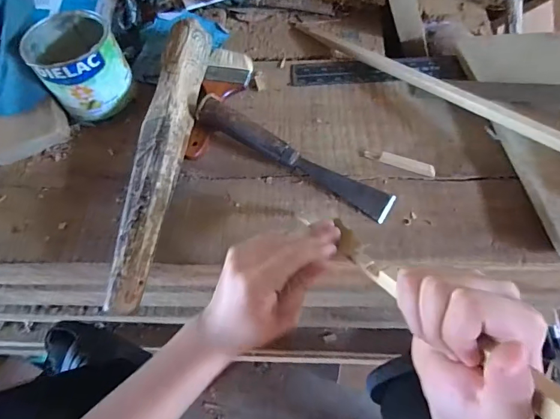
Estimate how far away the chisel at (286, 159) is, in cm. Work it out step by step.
Edges: (197, 106), (390, 211)
Actual span ≈ 25.6 cm
Span in pixels = √((390 - 197)² + (211 - 106)²) = 220 px
Focal length ≈ 390 px
Depth = focal length × actual span / span in pixels = 390 × 25.6 / 220 = 45.4 cm
